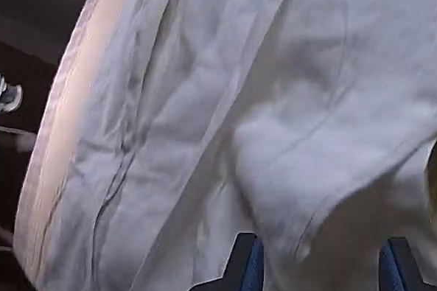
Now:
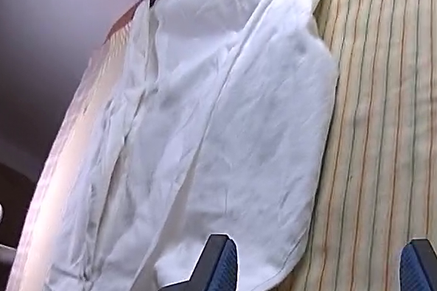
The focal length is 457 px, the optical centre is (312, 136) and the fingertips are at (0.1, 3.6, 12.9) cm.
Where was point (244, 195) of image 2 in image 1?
[375, 13]
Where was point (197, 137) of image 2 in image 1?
out of view
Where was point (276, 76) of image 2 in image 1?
out of view
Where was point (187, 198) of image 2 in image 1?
[284, 23]
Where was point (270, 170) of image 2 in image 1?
out of view
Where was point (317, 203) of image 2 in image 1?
out of view
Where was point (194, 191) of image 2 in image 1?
[295, 12]
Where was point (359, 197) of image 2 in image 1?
out of view
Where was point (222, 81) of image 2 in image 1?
out of view
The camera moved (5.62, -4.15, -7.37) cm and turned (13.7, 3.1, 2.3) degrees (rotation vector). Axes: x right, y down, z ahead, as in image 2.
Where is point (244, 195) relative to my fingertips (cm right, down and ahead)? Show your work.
In image 1: (375, 13)
Lens distortion: small
Corrected for the turn = (375, 13) rotated by (-13.7, -3.1, -2.3) degrees = (345, 124)
Parallax in x = 345 - 244 = 101 px
Pixels from centre = 345 - 312 = 33 px
Depth = (focal length · move right - pixels from centre · move ahead) / parallax = (457 · 5.62 - 33 · (-7.37)) / 101 = (2568.34 - (-243.21)) / 101 = 2811.55 / 101 = 27.8 cm
Right of the camera = (x - centre x) · depth / focal length = (244 - 312) · 27.8 / 457 = -4.1 cm
Down from the camera = (y - centre y) · depth / focal length = (195 - 136) · 27.8 / 457 = 3.6 cm
Offset = (right, down, depth) - fingertips = (-4.1, 3.6, 27.8) - (0.1, 3.6, 12.9) = (-4.2, 0.0, 14.9) cm
Between the fingers? no
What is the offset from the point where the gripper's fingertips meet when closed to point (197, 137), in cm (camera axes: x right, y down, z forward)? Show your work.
In image 1: out of view, so can't triangulate
Estimated depth ≈ 33.4 cm
Right of the camera ≈ -8.6 cm
Down from the camera ≈ 0.0 cm
Offset = (right, down, depth) - fingertips = (-8.6, 0.0, 33.4) - (0.1, 3.6, 12.9) = (-8.7, -3.6, 20.5) cm
Between the fingers? no
